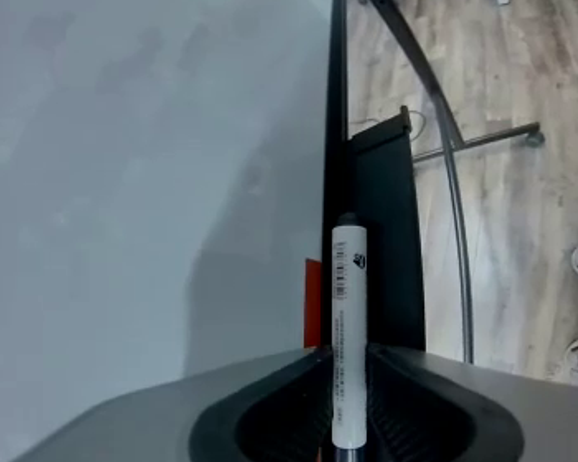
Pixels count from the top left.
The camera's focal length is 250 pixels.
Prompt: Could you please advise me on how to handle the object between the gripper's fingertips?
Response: Please hold it gently but firmly around its barrel so that it doesn't slip or roll away.

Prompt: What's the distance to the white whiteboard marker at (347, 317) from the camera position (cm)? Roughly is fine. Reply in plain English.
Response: That's 11 cm.

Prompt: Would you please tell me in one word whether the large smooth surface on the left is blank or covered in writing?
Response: Blank

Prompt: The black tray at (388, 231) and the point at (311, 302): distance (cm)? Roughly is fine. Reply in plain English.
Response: Somewhere around 5 cm.

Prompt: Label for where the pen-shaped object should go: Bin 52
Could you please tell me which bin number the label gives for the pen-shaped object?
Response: The label gives bin 52.

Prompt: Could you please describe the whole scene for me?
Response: A gripper with dark fingertips is at the bottom of the view, with a white, pen-shaped object between them. A large, smooth white surface fills the left side, with a black tray-like piece and a bit of orange-red along its edge. On the right, there are metal bars and a light wood-look floor.

